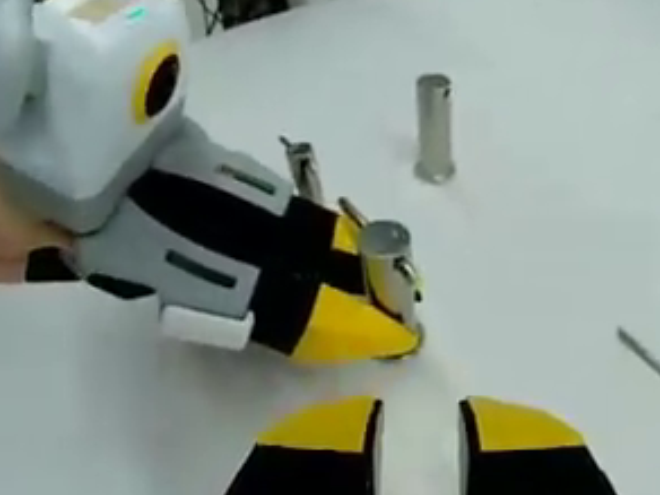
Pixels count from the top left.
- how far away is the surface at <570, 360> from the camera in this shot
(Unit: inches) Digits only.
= 7.3
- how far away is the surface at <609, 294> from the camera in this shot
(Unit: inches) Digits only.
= 8.1
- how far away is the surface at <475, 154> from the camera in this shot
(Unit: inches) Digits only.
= 11.8
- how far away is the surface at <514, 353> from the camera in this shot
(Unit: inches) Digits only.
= 7.7
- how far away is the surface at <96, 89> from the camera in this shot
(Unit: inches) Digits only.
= 4.6
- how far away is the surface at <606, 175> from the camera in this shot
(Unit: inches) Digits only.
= 10.4
